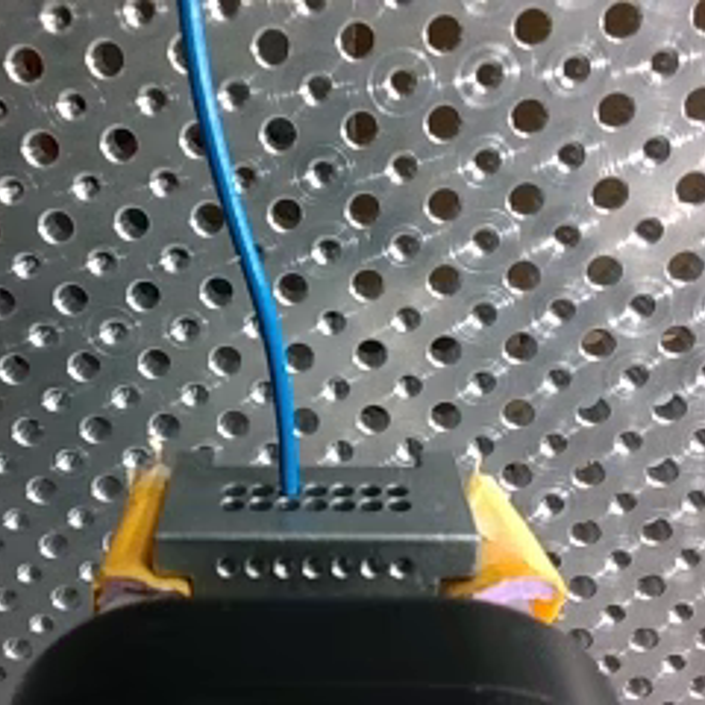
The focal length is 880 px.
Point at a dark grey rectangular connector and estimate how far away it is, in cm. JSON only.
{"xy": [374, 536], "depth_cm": 11.3}
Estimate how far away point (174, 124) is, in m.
0.22
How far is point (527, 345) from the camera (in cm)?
24.0
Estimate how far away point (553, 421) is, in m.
0.24
